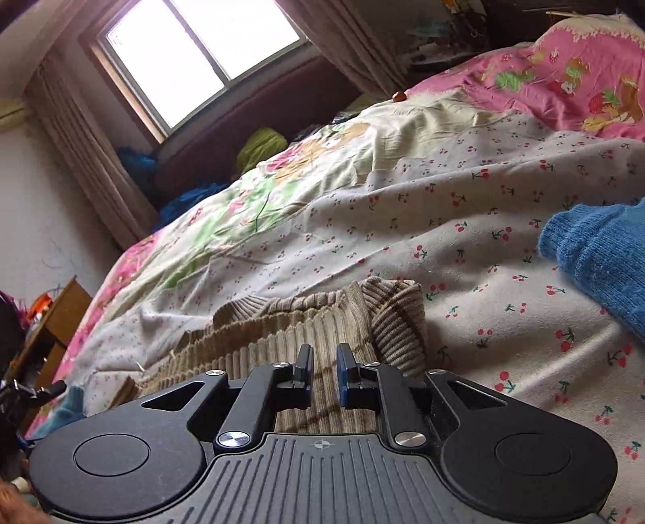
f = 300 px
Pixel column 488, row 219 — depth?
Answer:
roughly 0.8 feet
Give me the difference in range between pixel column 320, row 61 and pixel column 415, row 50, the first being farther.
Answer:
roughly 0.9 feet
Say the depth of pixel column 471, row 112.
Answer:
roughly 1.4 feet
